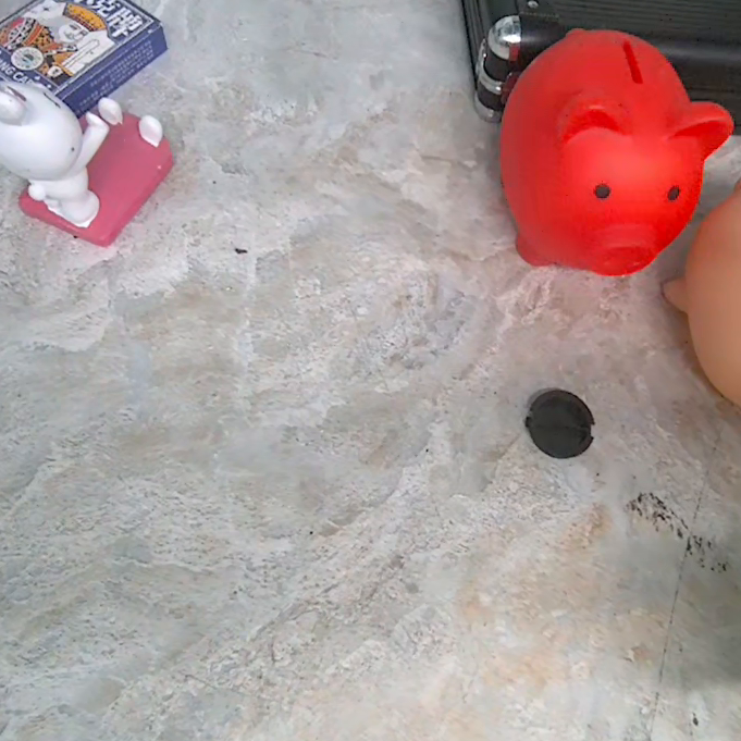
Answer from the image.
| width of the red piggy bank at x=603, y=145 | 110 mm |
